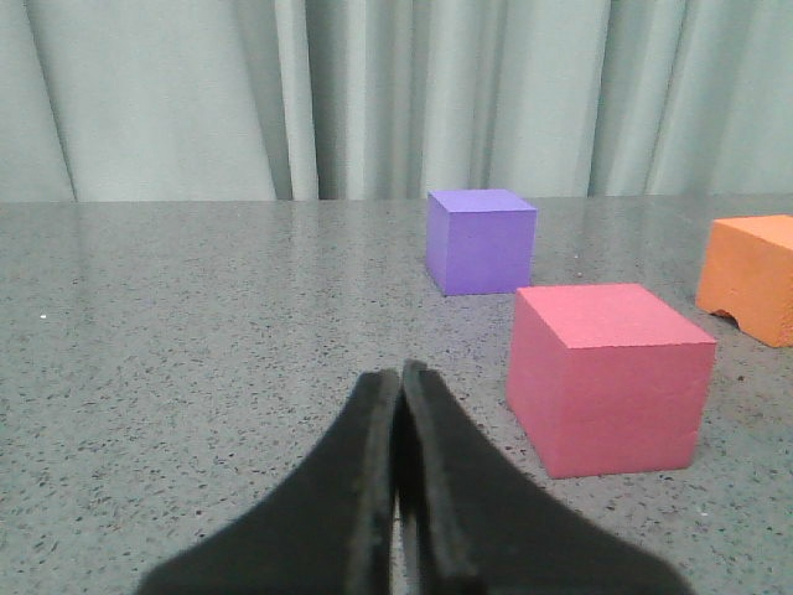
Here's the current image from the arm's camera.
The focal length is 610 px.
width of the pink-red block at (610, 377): 8.4 cm.
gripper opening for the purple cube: 7.8 cm.
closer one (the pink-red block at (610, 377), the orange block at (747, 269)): The pink-red block.
